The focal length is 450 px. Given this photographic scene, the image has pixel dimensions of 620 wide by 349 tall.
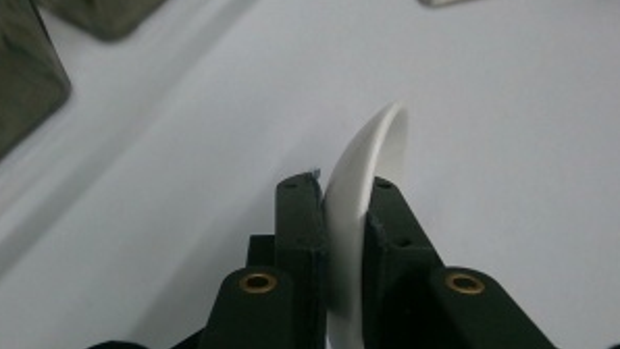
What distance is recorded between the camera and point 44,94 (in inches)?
5.98

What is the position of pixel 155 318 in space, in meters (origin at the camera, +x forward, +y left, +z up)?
(0.133, 0.047, -0.044)

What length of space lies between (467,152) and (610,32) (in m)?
0.114

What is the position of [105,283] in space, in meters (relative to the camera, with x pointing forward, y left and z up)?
(0.136, 0.064, -0.034)

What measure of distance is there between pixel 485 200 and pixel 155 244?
0.390 feet

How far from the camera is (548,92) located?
200 mm

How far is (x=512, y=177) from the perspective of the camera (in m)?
0.176

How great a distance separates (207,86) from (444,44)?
107 mm

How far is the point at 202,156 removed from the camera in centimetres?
16.2

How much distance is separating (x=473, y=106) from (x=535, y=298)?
7.9 centimetres

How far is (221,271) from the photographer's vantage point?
143 mm

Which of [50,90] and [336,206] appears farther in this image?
[50,90]

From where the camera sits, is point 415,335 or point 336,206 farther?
point 336,206

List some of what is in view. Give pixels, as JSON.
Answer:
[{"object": "spoon", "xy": [377, 152]}]

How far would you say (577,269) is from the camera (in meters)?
0.161

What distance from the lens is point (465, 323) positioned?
0.062m

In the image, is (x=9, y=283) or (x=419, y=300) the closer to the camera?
(x=419, y=300)

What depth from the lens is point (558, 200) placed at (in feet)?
0.571
